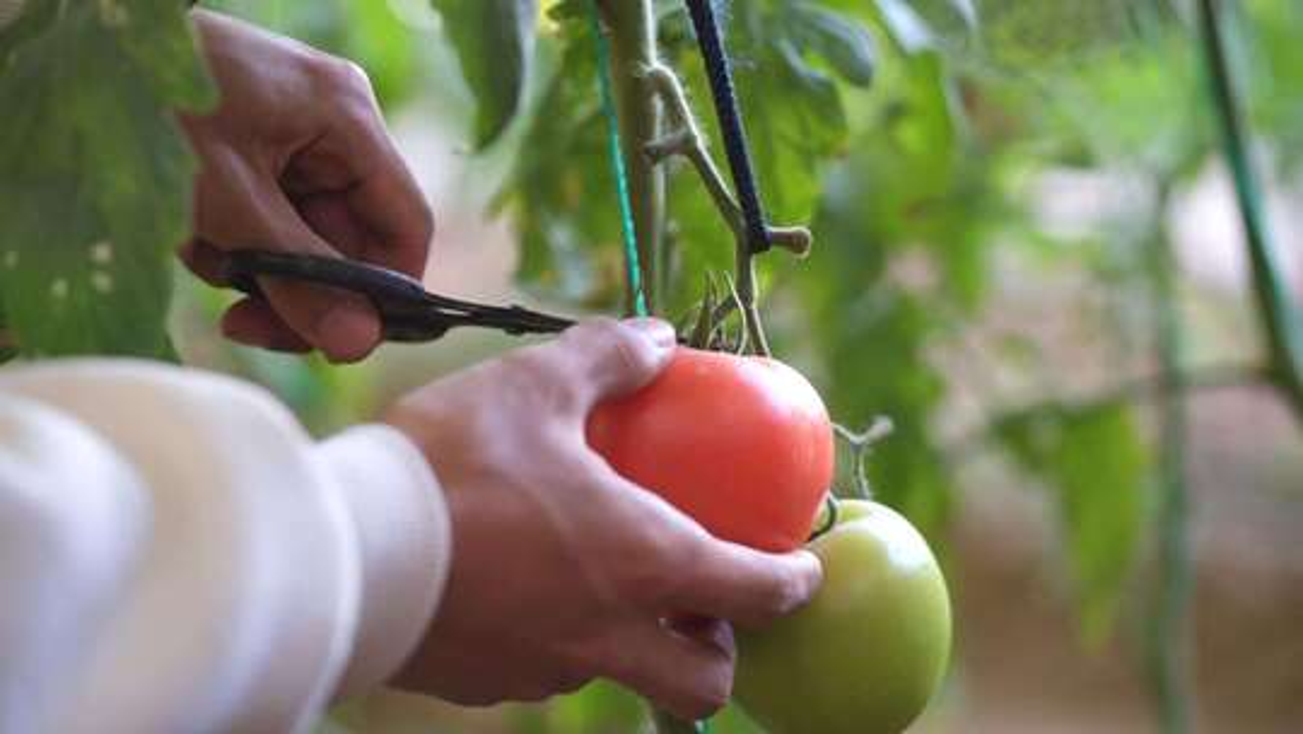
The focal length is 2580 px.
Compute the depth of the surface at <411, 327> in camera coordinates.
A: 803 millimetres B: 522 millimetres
A

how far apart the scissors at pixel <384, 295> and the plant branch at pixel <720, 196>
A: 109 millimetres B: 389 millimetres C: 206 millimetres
A

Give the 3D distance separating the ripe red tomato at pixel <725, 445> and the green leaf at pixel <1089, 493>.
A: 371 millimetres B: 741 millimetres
B

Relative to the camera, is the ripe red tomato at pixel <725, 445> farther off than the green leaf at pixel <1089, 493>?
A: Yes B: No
B

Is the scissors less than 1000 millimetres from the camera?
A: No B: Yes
B

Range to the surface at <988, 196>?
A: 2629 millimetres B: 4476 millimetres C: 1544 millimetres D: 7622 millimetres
C

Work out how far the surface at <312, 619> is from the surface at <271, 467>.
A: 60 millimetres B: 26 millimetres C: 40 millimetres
C

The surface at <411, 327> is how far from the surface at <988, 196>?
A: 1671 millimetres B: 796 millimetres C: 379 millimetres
B

